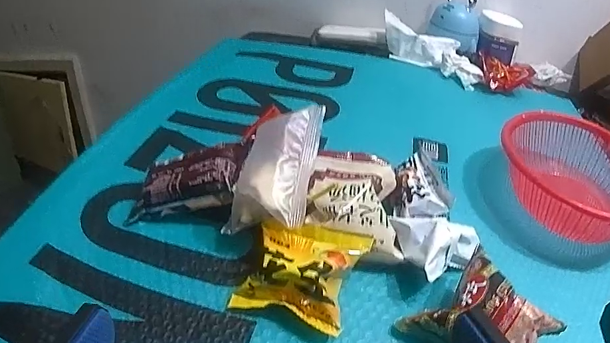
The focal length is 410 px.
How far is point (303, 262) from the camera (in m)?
0.24
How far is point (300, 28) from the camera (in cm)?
69.8
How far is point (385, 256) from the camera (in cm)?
27.2
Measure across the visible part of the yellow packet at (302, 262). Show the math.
Real span ~ 5.8 cm
Edges: (290, 310), (313, 225)
Apparent span = sqrt((313 - 290)**2 + (310 - 225)**2) = 88 px
